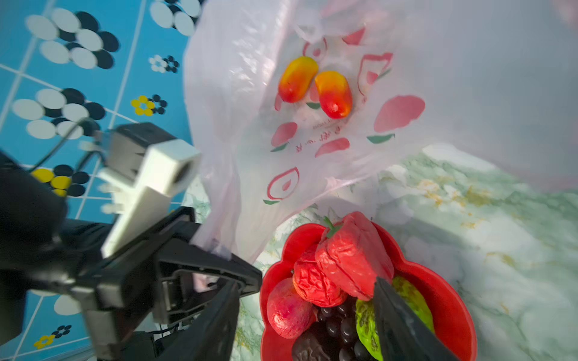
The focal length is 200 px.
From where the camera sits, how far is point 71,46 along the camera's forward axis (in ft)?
1.29

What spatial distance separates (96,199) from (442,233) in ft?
2.33

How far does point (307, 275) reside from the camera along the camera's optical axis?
0.767 feet

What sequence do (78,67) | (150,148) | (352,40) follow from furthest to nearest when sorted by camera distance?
(78,67) > (352,40) > (150,148)

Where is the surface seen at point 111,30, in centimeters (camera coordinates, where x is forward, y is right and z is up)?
(42.6, -41.2, 28.8)

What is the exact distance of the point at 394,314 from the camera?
73 millimetres

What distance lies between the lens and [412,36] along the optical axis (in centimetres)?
28.3

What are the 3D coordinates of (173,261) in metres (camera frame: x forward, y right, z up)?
(0.151, -0.099, -0.061)

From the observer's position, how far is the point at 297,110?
0.38 meters

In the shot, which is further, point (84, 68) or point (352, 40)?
point (84, 68)

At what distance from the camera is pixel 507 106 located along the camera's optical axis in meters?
0.21

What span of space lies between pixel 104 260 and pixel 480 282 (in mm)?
327

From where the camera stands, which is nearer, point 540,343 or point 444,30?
point 540,343

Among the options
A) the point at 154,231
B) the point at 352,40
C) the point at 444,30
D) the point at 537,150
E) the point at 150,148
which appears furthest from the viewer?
the point at 352,40

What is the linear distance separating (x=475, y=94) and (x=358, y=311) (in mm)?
260

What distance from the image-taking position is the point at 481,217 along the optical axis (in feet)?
0.69

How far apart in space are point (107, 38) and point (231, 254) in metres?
0.55

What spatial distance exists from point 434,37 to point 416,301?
0.30 m

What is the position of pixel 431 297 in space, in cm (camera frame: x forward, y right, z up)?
(19.8, 12.4, -11.3)

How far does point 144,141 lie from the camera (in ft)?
0.43

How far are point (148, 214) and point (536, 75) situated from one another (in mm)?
383

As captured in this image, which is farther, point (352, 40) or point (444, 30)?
point (352, 40)

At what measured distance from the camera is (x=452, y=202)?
0.745ft
